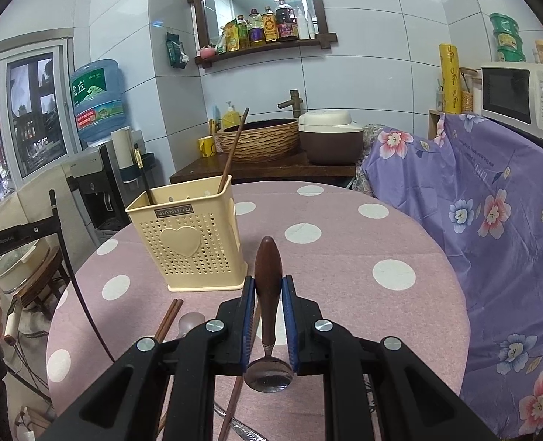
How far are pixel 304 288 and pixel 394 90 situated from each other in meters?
1.154

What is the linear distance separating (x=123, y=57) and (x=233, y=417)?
1.342 metres

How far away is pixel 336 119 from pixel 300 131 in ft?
0.449

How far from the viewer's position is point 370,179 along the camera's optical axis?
70.7 centimetres

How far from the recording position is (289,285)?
0.355ft

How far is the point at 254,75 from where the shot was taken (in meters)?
1.050

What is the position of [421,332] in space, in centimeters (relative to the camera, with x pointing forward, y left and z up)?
(21.0, -18.7, -13.8)

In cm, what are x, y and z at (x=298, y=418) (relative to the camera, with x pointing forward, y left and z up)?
(15.7, -2.7, -19.2)

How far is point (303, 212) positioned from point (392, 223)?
19.9 centimetres

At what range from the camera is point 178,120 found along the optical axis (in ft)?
3.215

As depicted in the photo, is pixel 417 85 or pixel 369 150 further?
pixel 417 85

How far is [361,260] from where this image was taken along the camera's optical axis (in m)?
0.344

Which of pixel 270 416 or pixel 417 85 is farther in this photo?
pixel 417 85

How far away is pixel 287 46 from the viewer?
0.901m

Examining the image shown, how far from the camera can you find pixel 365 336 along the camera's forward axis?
228 mm

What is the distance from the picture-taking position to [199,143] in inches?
45.77

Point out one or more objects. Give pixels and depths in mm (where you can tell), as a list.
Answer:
- holder (190, 238): 277 mm
- purple floral cover (489, 207)
- pink polka-dot cloth (341, 252): 369 mm
- metal utensil (249, 434)
- wooden-handled spoon (268, 274): 118 mm
- pale spoon (190, 322)

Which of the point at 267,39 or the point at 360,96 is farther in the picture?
the point at 360,96
